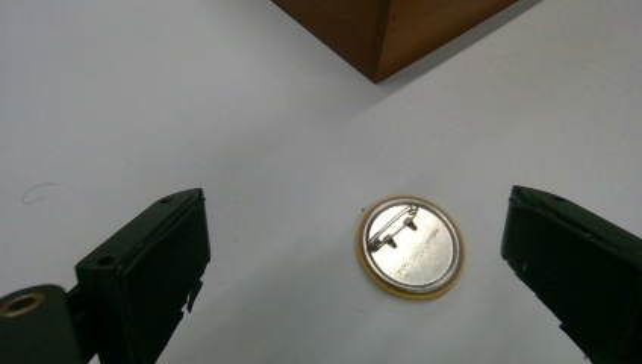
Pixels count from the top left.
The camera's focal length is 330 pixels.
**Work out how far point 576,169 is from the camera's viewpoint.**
6.3 inches

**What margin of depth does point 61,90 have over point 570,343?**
2.6 inches

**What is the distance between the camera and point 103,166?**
6.3 inches

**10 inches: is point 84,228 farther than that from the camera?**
no

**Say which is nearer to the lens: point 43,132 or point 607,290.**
point 607,290

